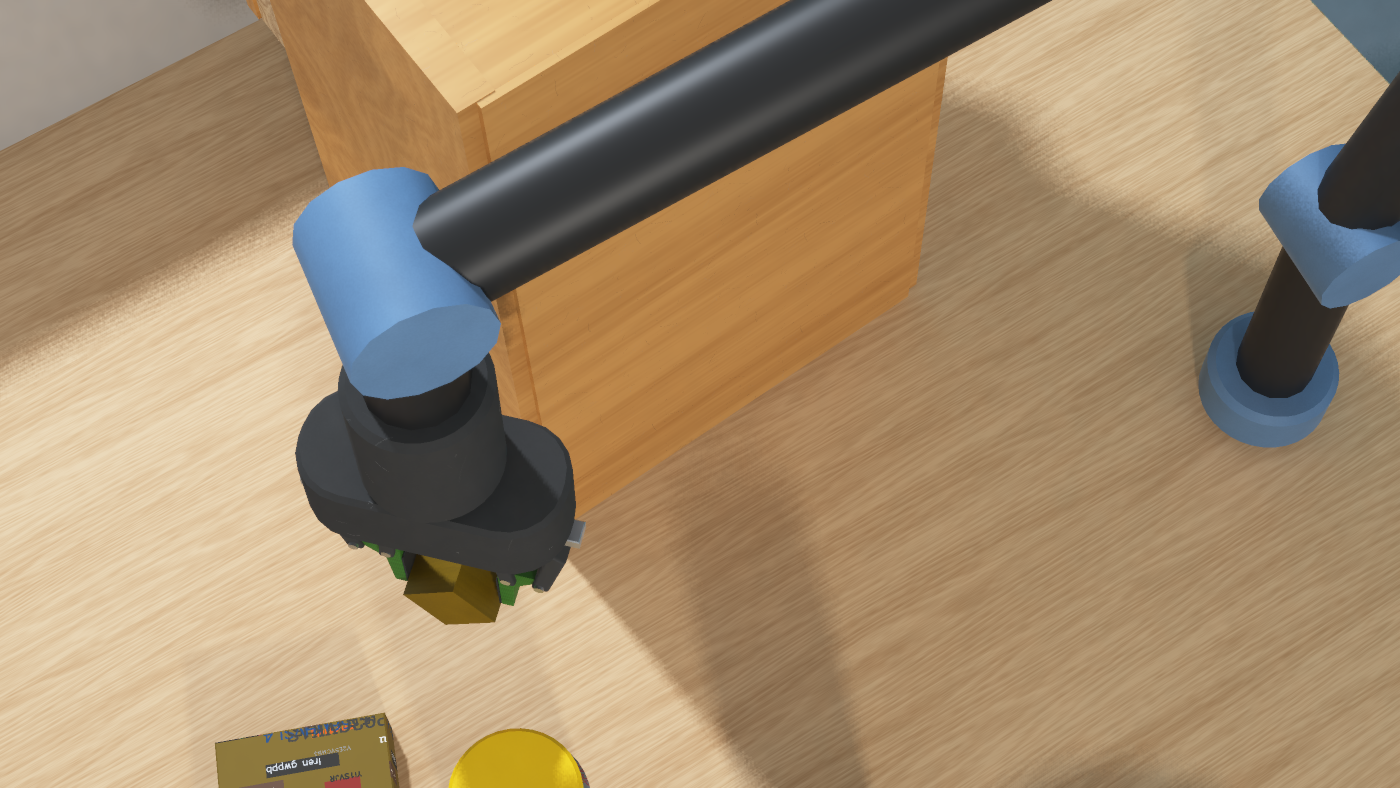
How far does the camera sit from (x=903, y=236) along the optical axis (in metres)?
1.210

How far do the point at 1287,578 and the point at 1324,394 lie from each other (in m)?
0.103

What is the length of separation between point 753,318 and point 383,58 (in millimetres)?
322

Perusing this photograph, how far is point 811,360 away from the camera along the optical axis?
1.264m

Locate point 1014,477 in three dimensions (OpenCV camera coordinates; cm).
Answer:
(17.5, 4.6, 123.0)

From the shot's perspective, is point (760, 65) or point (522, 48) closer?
point (760, 65)

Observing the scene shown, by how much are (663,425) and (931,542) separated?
0.528 feet

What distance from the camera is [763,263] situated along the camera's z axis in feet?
3.684

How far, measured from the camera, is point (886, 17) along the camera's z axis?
736 mm

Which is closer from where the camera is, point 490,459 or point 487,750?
point 490,459

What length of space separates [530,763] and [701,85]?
39.8 centimetres

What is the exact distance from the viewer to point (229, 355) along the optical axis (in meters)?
1.274

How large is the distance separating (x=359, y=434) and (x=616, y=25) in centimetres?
19.1

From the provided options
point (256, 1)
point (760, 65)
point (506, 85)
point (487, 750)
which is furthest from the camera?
point (256, 1)

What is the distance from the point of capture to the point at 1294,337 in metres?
1.149

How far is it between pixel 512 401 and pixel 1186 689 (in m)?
0.392

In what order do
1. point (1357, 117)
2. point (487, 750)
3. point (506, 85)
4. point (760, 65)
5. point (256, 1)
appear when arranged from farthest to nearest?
point (1357, 117)
point (256, 1)
point (487, 750)
point (506, 85)
point (760, 65)

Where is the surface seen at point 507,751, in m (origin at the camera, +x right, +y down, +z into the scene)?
(-0.089, 0.165, 1.023)

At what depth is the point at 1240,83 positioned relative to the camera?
134.4cm

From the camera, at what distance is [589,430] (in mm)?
1145

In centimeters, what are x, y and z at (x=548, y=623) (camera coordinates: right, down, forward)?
(-8.2, 12.4, 119.7)

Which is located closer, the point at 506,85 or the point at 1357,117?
the point at 506,85

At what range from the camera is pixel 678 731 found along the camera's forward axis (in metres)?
1.169
